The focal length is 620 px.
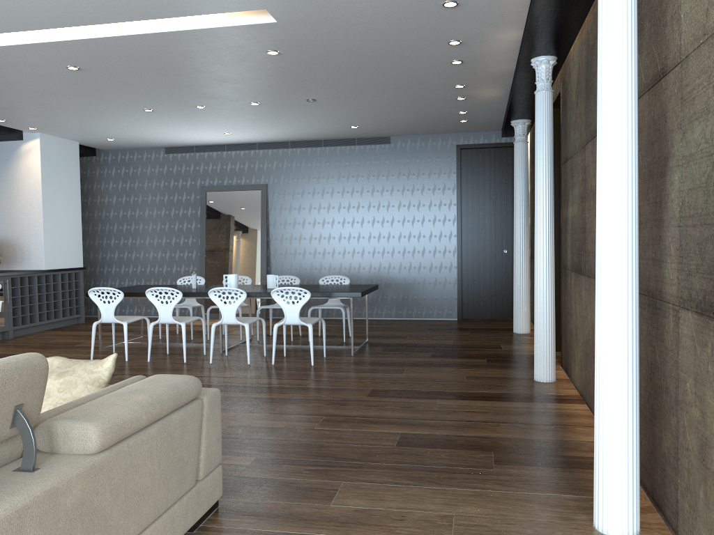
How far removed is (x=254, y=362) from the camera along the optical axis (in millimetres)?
6687

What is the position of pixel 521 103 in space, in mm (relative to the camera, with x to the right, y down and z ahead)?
(1941, -1941, 7310)

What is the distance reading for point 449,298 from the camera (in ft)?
32.8

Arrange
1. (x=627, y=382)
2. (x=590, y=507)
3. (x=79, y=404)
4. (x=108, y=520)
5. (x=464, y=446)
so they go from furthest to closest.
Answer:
(x=464, y=446) → (x=590, y=507) → (x=627, y=382) → (x=79, y=404) → (x=108, y=520)

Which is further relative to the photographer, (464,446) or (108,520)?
(464,446)

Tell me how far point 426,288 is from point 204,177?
4.27m

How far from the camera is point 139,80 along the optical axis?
640cm

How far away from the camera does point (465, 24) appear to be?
488 cm

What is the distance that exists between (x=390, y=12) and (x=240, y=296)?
371cm

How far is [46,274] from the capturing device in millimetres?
9431

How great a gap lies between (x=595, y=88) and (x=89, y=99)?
18.4 feet

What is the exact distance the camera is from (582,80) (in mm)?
4853

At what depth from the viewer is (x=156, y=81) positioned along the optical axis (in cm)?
647

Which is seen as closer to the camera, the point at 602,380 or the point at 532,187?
the point at 602,380

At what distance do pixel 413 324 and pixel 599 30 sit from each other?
7.14 meters

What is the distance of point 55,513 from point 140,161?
32.5 feet

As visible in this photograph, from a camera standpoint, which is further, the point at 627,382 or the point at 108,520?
the point at 627,382

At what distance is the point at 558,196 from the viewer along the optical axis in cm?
696

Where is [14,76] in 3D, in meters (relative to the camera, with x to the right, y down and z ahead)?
(-3.42, -1.91, 6.18)

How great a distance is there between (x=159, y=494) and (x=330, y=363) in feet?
13.6

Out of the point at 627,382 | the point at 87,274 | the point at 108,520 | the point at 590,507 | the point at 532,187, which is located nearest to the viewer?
the point at 108,520

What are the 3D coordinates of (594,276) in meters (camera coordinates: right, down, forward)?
(1.70, 0.07, 4.42)

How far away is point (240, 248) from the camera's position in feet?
34.5
